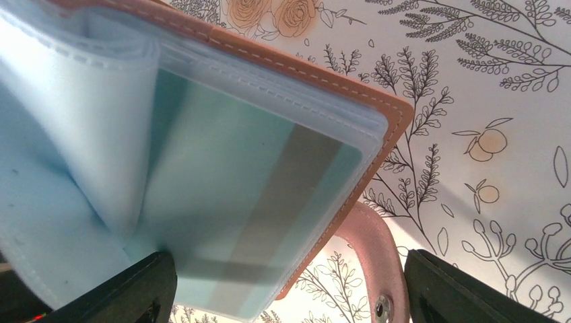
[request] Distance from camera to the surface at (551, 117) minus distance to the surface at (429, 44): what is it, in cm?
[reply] -2.3
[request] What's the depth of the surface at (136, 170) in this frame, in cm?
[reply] 7.1
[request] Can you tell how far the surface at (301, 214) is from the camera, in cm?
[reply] 7.9
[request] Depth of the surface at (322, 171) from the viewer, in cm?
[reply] 7.1
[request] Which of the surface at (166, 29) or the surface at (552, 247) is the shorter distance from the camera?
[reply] surface at (166, 29)
